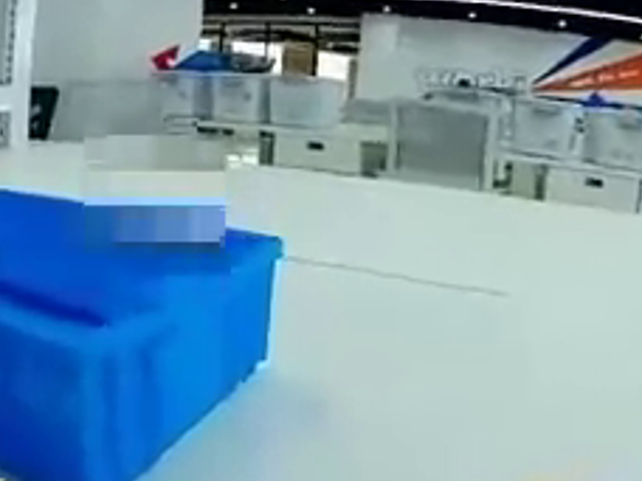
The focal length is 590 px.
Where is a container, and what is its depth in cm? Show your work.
Position in the image: (302, 102)
Edges: (268, 99), (341, 105)
Span in pixels = √((341 − 268)² + (105 − 99)²) = 73 px
Real span ≈ 33.0 cm
Depth = focal length × real span / span in pixels = 590 × 33.0 / 73 = 266.7 cm
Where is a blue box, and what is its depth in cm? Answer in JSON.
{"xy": [57, 341], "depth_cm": 17.0}
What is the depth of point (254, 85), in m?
2.67
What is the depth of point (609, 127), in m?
2.08
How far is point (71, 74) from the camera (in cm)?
277.3
